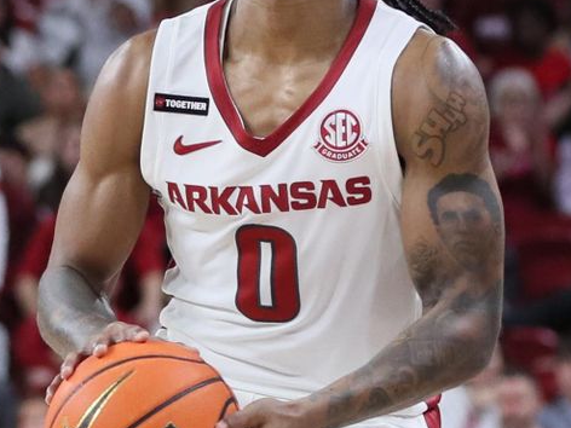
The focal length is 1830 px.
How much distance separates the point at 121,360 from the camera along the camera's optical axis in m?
3.85

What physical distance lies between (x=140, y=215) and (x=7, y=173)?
662cm

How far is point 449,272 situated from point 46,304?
938 mm

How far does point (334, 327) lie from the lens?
4.22 metres

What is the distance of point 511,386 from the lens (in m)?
8.77

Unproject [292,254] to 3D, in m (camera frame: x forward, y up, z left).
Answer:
(4.21, -0.09, -0.02)

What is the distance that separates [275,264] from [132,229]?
1.31 ft

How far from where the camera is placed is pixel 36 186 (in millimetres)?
10927

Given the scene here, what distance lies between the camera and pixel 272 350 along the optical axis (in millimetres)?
4218

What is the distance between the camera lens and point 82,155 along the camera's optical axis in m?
4.40

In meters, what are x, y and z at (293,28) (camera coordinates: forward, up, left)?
(4.34, 0.44, -0.02)

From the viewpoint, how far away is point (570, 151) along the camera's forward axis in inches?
454

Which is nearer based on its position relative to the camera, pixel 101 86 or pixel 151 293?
pixel 101 86

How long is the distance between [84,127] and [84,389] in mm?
848

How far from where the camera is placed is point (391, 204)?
13.8 ft

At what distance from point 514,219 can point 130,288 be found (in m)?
2.66

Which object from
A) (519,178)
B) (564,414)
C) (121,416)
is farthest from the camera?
(519,178)

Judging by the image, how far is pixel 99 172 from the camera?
14.3 feet

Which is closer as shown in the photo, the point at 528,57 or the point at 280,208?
the point at 280,208

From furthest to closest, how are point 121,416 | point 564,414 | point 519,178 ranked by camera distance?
point 519,178 > point 564,414 > point 121,416

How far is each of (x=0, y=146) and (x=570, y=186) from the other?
3.55 metres

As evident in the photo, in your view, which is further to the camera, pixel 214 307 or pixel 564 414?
pixel 564 414

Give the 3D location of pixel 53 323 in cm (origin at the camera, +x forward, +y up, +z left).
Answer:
(420, -25, 53)
